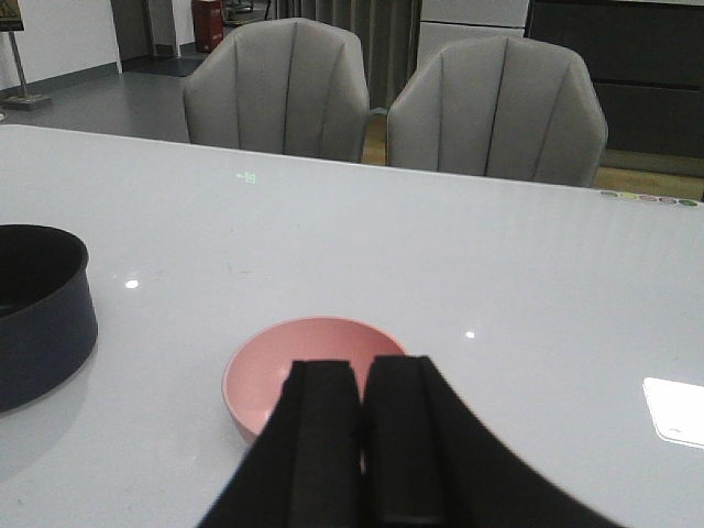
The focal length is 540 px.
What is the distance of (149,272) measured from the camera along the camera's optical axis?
0.60m

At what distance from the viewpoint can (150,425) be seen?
41.0 centimetres

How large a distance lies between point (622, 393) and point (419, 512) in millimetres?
446

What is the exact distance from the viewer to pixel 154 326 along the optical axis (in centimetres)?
51.5

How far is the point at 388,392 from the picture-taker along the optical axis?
0.10 metres

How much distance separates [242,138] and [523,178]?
0.70 meters

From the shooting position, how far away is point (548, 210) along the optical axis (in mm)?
772

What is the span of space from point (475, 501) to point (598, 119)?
117.3cm

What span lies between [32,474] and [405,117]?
3.288 ft

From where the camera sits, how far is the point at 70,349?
442mm

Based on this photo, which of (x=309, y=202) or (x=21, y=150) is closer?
(x=309, y=202)

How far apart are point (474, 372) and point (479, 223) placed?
11.95 inches

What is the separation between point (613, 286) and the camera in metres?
0.60

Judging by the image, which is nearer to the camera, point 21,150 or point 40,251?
point 40,251

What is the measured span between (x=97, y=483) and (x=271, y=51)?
1.17 m

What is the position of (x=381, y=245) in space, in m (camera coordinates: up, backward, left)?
(0.006, -0.673, -0.040)

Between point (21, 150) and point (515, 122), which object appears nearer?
point (21, 150)

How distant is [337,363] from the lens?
11.1 cm

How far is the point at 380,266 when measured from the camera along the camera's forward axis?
24.69 inches

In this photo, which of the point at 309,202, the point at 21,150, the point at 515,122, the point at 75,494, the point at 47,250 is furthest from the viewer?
the point at 515,122

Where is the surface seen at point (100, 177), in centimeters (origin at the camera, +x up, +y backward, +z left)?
(11.3, -83.9, 38.2)

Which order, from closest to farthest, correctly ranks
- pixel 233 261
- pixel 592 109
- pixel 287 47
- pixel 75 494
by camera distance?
pixel 75 494
pixel 233 261
pixel 592 109
pixel 287 47

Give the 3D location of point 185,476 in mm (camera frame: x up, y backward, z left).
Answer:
(-153, -371, 111)
